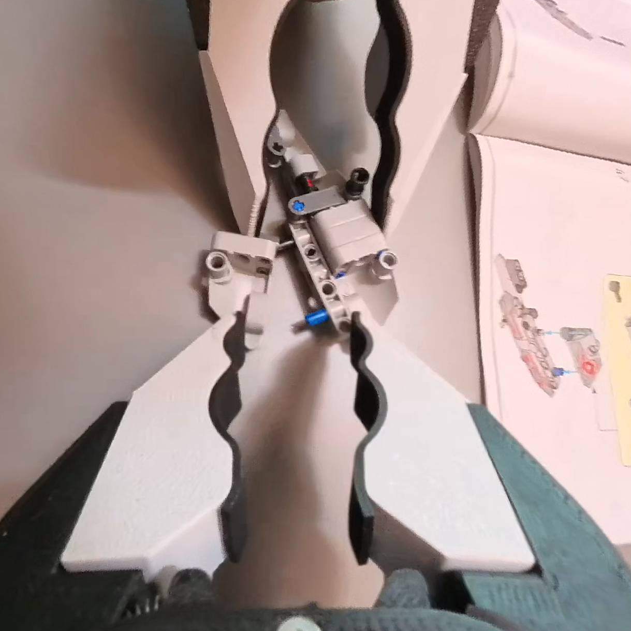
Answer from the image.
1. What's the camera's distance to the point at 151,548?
5.9cm
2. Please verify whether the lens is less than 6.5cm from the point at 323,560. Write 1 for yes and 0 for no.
0
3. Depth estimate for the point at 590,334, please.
21.3cm
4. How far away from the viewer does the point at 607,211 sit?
22.9cm
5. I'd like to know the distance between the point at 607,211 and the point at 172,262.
22.0cm
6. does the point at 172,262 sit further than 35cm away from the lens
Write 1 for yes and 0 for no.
0
